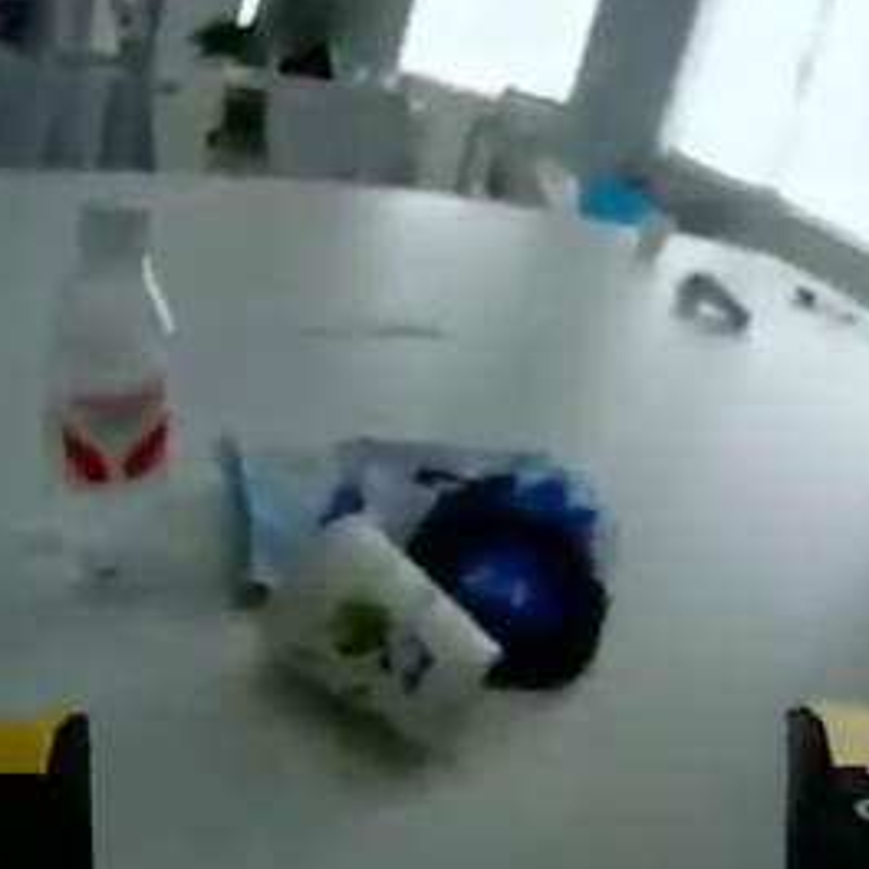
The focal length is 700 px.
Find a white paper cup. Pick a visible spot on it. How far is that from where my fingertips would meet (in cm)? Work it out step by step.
Where the fingertips would meet: at (405, 694), depth ≈ 12.4 cm
White paper cup: at (357, 620), depth ≈ 25.8 cm
Ahead = object depth - fingertip depth = 25.8 - 12.4 = 13.4 cm
Right of the fingertips ≈ -2.1 cm
Down from the fingertips ≈ 2.4 cm
Distance = sqrt(ahead^2 + right^2 + down^2) = sqrt(13.4^2 + (-2.1)^2 + 2.4^2) = 13.8 cm
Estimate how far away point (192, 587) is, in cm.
32.0
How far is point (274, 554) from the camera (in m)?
0.336
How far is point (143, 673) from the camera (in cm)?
26.8
